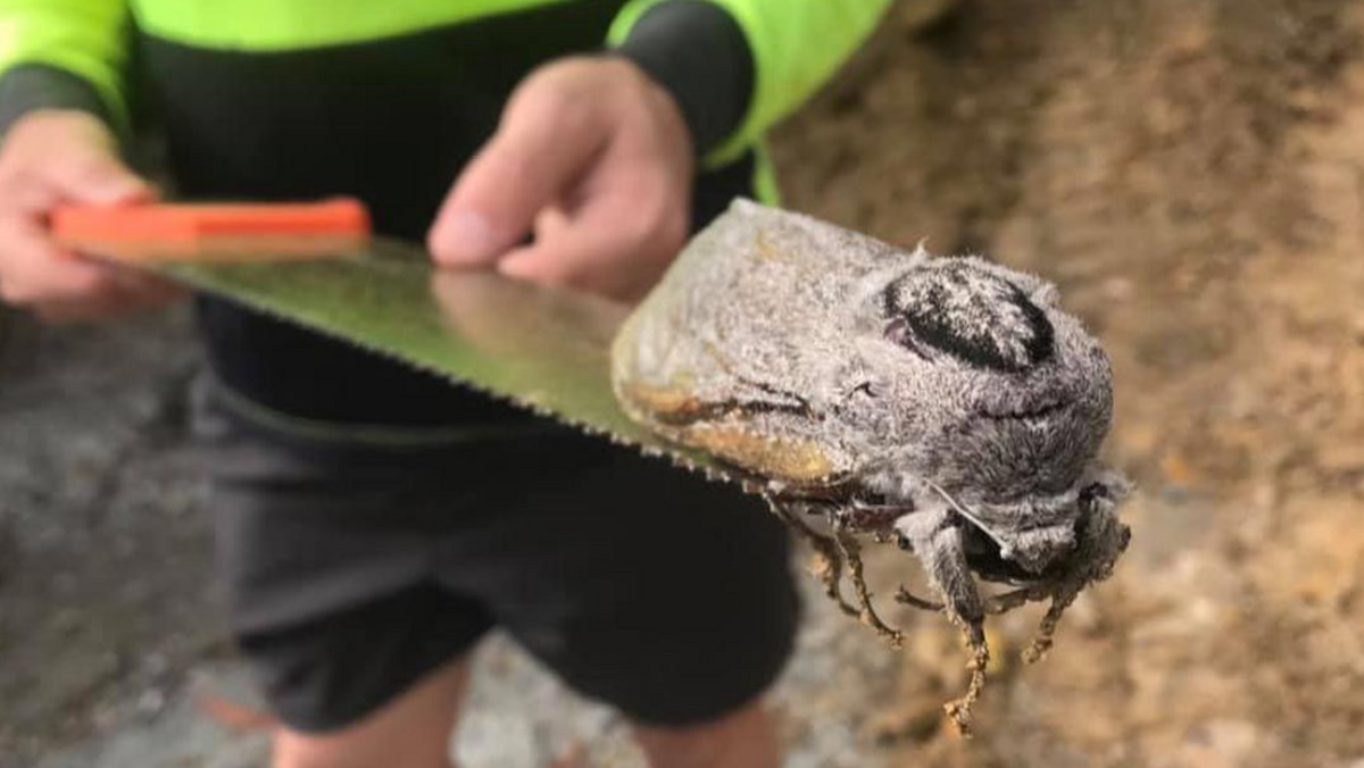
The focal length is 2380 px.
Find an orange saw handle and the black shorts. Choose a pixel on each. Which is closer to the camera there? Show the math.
Orange saw handle: at (211, 231), depth: about 110.3 cm
Black shorts: at (487, 561), depth: about 136.7 cm
Depths: 110.3 < 136.7
Closer: orange saw handle
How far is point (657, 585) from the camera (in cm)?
138.4
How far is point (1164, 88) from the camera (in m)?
1.762
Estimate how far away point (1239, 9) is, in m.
1.682
